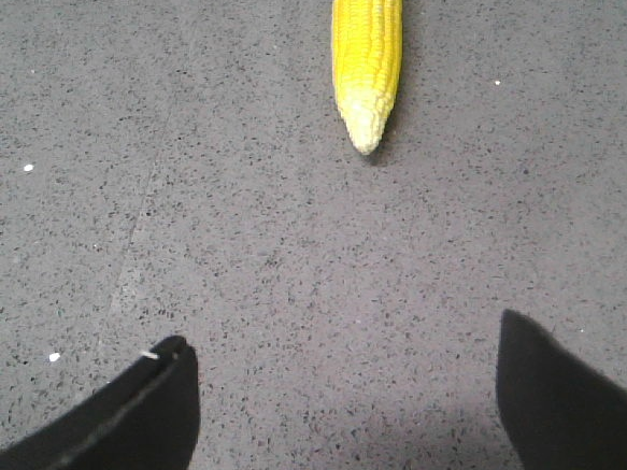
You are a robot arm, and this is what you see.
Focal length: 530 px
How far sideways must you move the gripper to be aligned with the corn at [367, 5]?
Right: 1.2 centimetres

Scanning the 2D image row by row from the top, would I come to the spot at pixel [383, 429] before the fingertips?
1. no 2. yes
1

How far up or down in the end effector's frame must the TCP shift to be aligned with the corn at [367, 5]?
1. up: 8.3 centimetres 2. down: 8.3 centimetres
1

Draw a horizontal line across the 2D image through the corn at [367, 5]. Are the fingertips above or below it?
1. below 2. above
1

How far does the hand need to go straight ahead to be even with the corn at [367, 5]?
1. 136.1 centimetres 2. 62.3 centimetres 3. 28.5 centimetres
3

